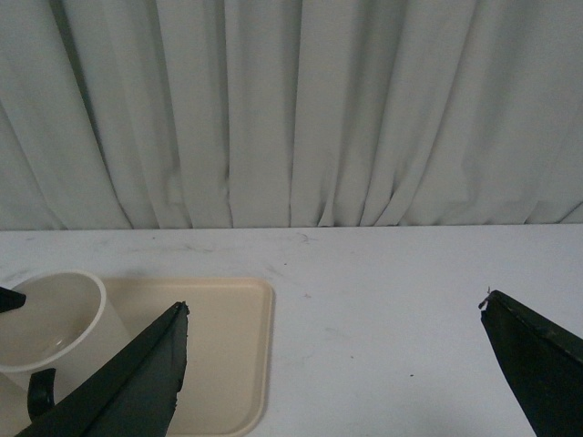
[request] Operator question: how far should I jog the arm left/right and up/down to center on the mug?
A. 18.1 centimetres to the right, 16.4 centimetres up
B. 18.1 centimetres to the left, 16.4 centimetres down
C. 18.1 centimetres to the right, 16.4 centimetres down
D. 18.1 centimetres to the left, 16.4 centimetres up
[reply] B
[request] How far must I push the gripper forward so the fingertips line up with the mug?
A. 25.5 centimetres
B. 50.3 centimetres
C. 99.2 centimetres
D. 13.0 centimetres
[reply] D
